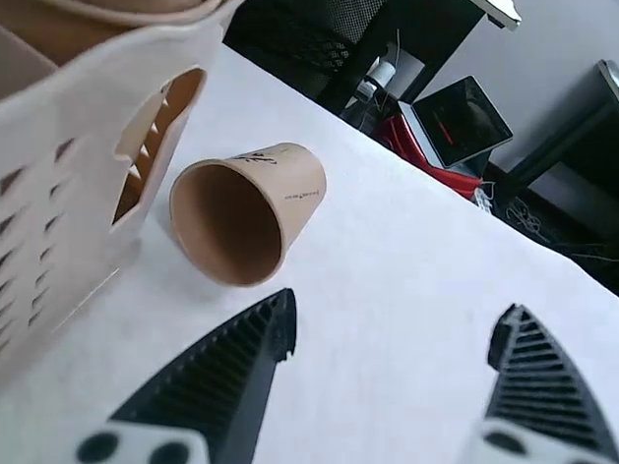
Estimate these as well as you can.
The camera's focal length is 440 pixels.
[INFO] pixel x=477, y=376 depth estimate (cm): 32.0
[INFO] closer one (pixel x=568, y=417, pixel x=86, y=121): pixel x=568, y=417
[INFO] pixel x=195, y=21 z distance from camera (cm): 12.8
